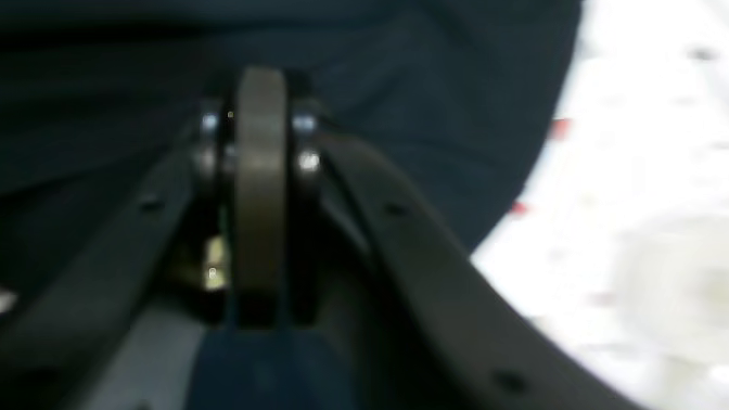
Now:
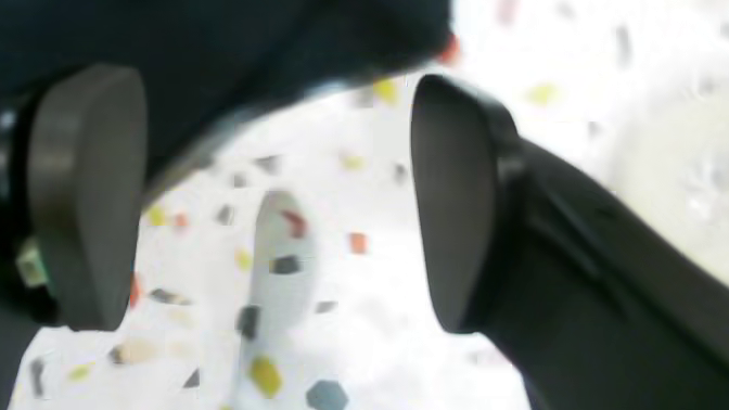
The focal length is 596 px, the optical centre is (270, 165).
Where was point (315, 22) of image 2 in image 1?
[441, 107]
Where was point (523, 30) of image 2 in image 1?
[589, 150]
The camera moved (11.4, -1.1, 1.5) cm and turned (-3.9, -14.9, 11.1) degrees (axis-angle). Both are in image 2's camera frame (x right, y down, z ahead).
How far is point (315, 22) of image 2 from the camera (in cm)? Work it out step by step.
In image 1: (441, 107)
Lens distortion: small
With the camera's turn undone = (441, 107) rotated by (3.9, 14.9, -11.1) degrees = (608, 4)
Shift in x = 608 − 315 = 293 px
Pixels from centre = 608 − 270 = 338 px
Depth = (focal length × move right − pixels from centre × move ahead) / shift = (596 × 11.4 − 338 × 1.5) / 293 = (6794.4 − 507) / 293 = 6287.4 / 293 = 21.5 cm
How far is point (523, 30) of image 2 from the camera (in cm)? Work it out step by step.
In image 1: (589, 150)
Lens distortion: small
With the camera's turn undone = (589, 150) rotated by (3.9, 14.9, -11.1) degrees = (814, 10)
Shift in x = 814 − 523 = 291 px
Pixels from centre = 814 − 270 = 544 px
Depth = (focal length × move right − pixels from centre × move ahead) / shift = (596 × 11.4 − 544 × 1.5) / 291 = (6794.4 − 816) / 291 = 5978.4 / 291 = 20.5 cm
